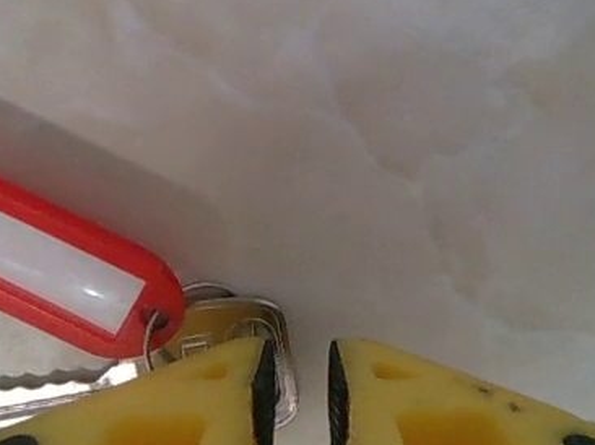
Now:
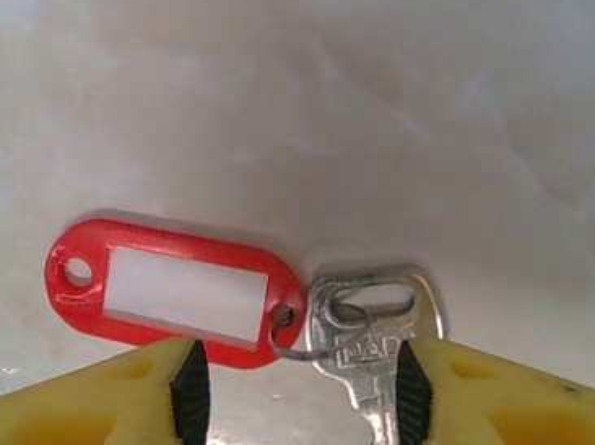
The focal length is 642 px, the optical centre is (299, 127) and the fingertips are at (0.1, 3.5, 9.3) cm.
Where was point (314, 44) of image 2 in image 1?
out of view
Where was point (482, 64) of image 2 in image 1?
[306, 14]
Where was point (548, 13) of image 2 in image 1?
out of view
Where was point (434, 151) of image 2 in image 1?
[253, 116]
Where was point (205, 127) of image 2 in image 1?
out of view
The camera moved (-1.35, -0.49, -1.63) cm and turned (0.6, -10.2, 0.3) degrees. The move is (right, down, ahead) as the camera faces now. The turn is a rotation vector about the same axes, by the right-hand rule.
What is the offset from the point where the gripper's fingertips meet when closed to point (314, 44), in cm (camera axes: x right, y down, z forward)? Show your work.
Match in image 1: out of view, so can't triangulate
Estimated depth ≈ 11.3 cm
Right of the camera = (x − centre x) × depth / focal length = (314 − 299) × 11.3 / 642 = 0.3 cm
Down from the camera = (y − centre y) × depth / focal length = (44 − 127) × 11.3 / 642 = -1.5 cm
From the fingertips = (right, down, depth) − fingertips = (0.3, -1.5, 11.3) − (0.1, 3.5, 9.3) = (0.2, -5.0, 2.0) cm
Would the fingertips close on that exact spot? no
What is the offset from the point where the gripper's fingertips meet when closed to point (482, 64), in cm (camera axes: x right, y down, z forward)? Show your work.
Match in image 1: (306, 14)
Lens distortion: small
Corrected for the turn = (306, 14) rotated by (-0.6, 10.2, -0.3) degrees = (421, 19)
Parallax in x = 421 − 482 = -61 px
Pixels from centre = 421 − 299 = 122 px
Depth = (focal length × move right − pixels from centre × move ahead) / parallax = (642 × (-1.35) − 122 × (-1.63)) / (-61) = (-866.7 − (-198.86)) / (-61) = -667.84 / (-61) = 10.9 cm
Right of the camera = (x − centre x) × depth / focal length = (482 − 299) × 10.9 / 642 = 3.1 cm
Down from the camera = (y − centre y) × depth / focal length = (64 − 127) × 10.9 / 642 = -1.1 cm
From the fingertips = (right, down, depth) − fingertips = (3.1, -1.1, 10.9) − (0.1, 3.5, 9.3) = (3.0, -4.6, 1.6) cm
Would the fingertips close on that exact spot? no
